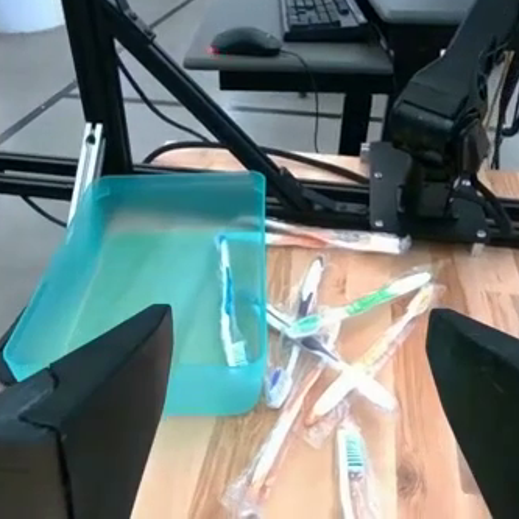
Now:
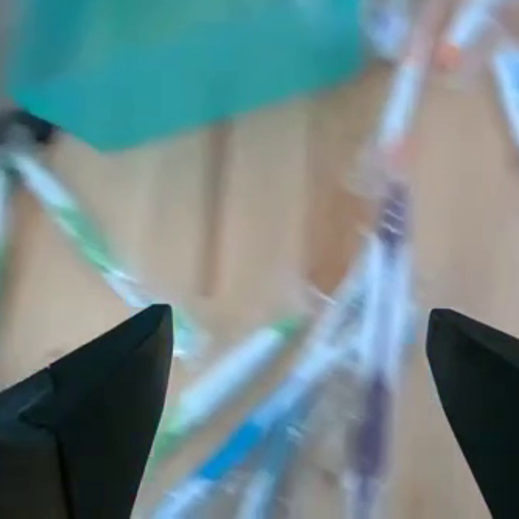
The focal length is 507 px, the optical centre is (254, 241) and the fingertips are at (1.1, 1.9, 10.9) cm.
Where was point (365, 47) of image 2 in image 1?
[261, 393]
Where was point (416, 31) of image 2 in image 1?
[296, 393]
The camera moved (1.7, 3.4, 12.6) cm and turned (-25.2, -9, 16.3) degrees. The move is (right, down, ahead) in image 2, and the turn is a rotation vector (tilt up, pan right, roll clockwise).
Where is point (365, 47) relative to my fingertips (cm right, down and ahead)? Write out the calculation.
Match in image 1: (261, 393)
Lens distortion: small
Without the rotation = (261, 393) rotated by (25.2, 9, -16.3) degrees = (351, 149)
Disparity in y = 149 - 47 = 102 px
Pixels from centre = 149 - 241 = -92 px
Depth = (focal length * move down - pixels from centre * move ahead) / disparity = (507 * 3.4 - (-92) * 12.6) / 102 = (1723.8 - (-1159.2)) / 102 = 2883 / 102 = 28.3 cm
Right of the camera = (x - centre x) * depth / focal length = (365 - 254) * 28.3 / 507 = 6.2 cm
Down from the camera = (y - centre y) * depth / focal length = (47 - 241) * 28.3 / 507 = -10.8 cm
From the fingertips = (right, down, depth) - fingertips = (6.2, -10.8, 28.3) - (1.1, 1.9, 10.9) = (5.1, -12.7, 17.4) cm
If I closed now, would that point be between the fingertips? no
